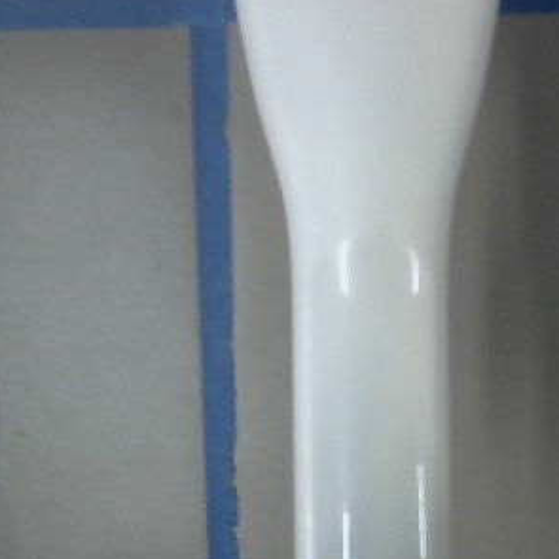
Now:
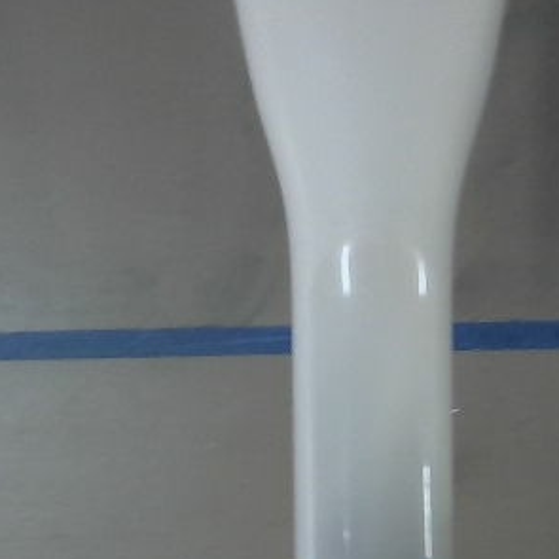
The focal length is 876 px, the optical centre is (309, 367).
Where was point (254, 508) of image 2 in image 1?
out of view
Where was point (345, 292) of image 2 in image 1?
moved
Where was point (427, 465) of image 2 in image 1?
moved
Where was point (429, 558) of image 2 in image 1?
moved
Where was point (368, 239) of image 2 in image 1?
moved
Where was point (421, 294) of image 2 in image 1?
moved
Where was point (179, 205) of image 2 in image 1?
out of view
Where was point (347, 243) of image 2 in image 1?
moved
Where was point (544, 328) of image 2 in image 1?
out of view
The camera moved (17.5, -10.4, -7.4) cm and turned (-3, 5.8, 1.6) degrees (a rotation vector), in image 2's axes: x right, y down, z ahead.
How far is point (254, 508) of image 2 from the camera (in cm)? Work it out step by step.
Same point in image 1: out of view, so can't triangulate
Depth ≈ 31.6 cm
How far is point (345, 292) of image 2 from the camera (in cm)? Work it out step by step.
Same point in image 1: it moved, so can't triangulate
Depth ≈ 12.4 cm
